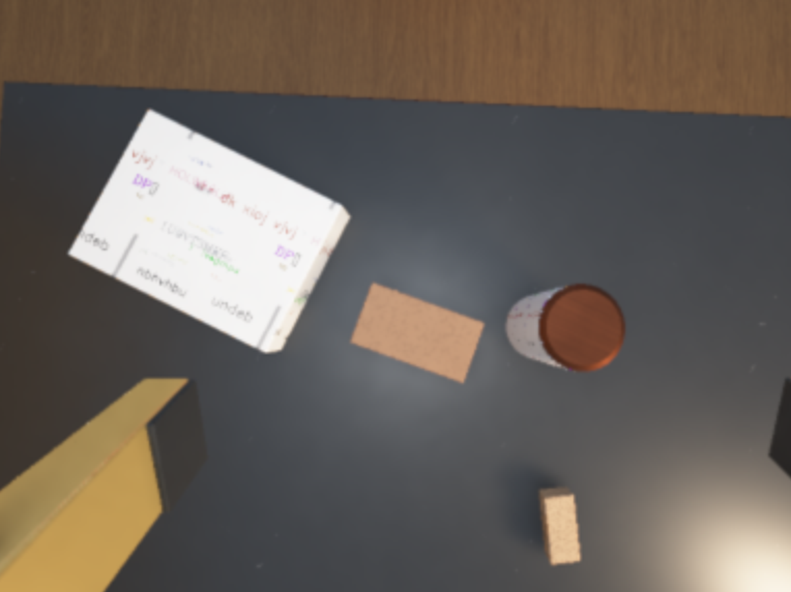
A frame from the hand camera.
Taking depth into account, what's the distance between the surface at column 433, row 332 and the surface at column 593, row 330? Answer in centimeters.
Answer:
~13.4 centimetres
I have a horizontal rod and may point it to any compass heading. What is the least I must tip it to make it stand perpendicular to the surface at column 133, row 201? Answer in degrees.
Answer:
~90°
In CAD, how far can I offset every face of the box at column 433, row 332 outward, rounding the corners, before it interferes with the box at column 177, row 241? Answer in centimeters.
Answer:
~4.7 centimetres
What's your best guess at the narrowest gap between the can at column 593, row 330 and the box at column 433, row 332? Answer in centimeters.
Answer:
~2.2 centimetres
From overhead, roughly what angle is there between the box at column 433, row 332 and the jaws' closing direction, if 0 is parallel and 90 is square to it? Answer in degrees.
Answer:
~20°
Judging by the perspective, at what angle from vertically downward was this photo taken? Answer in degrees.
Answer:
~5°
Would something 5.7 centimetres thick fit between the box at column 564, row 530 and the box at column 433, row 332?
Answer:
yes
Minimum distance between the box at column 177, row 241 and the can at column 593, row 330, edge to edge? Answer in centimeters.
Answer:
~15.8 centimetres
